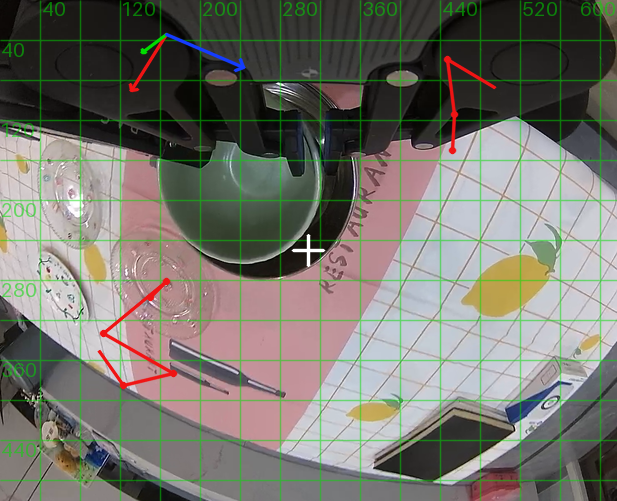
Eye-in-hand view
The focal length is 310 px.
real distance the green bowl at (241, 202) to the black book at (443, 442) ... 43.8 cm
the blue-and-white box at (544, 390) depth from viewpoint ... 29.0 cm
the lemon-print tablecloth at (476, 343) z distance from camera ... 30.5 cm
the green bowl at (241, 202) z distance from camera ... 19.0 cm
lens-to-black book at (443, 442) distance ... 36.4 cm
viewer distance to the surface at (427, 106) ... 7.5 cm
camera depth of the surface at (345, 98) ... 22.0 cm
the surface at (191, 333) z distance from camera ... 37.2 cm
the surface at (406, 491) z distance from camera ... 121.1 cm
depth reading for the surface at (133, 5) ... 3.3 cm
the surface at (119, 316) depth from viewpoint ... 39.3 cm
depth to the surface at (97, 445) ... 110.9 cm
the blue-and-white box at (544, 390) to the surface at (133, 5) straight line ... 49.0 cm
